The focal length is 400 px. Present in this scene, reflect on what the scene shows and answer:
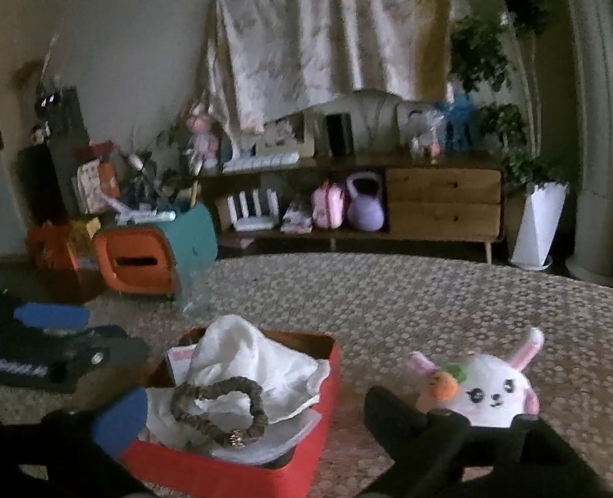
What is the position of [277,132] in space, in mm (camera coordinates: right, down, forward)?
(-143, -623, 2057)

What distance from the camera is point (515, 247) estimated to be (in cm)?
163.7

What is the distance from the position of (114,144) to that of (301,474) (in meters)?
2.63

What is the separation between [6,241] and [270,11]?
283.9 cm

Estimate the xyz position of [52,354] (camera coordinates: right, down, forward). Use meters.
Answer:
(-0.120, 0.048, 0.155)

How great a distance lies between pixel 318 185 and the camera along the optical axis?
2.00m

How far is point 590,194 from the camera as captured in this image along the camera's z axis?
139.0 cm

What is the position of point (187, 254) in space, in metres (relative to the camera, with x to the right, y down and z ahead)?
(-0.198, 0.006, 0.645)

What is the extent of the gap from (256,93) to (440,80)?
0.91 metres

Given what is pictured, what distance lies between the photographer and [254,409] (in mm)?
273

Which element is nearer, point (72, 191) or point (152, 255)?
point (152, 255)

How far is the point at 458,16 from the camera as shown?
4.887ft

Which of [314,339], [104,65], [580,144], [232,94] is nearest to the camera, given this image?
[314,339]

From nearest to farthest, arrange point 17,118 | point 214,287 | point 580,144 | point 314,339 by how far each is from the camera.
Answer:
1. point 314,339
2. point 214,287
3. point 580,144
4. point 17,118

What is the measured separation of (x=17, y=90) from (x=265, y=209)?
2.39 meters

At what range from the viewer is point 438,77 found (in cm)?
160.9

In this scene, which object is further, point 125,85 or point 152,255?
point 125,85

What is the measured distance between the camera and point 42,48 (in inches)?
89.77

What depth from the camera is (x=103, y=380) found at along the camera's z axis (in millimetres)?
459

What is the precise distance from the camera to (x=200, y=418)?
0.28m

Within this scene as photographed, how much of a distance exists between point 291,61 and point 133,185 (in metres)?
1.29

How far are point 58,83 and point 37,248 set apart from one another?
4.148ft

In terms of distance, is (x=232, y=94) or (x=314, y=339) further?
(x=232, y=94)
